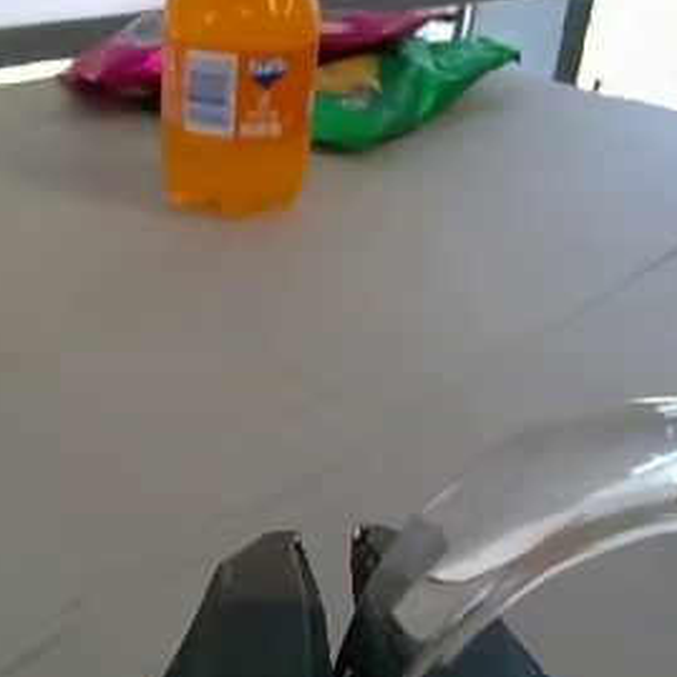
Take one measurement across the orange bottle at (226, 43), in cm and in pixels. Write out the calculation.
True size ≈ 6.0 cm
Opposite edges: (164, 42), (318, 45)
Apparent size = √((318 − 164)² + (45 − 42)²) = 154 px
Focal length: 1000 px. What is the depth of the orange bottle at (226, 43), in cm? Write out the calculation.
Distance = focal length × true size ÷ apparent size = 1000 × 6.0 ÷ 154 = 39.0 cm
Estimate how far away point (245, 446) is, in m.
0.268
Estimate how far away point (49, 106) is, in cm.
55.5
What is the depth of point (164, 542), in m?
0.231
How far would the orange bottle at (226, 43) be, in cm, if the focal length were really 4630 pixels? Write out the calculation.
Distance = focal length × true size ÷ apparent size = 4630 × 6.0 ÷ 154 = 180.4 cm
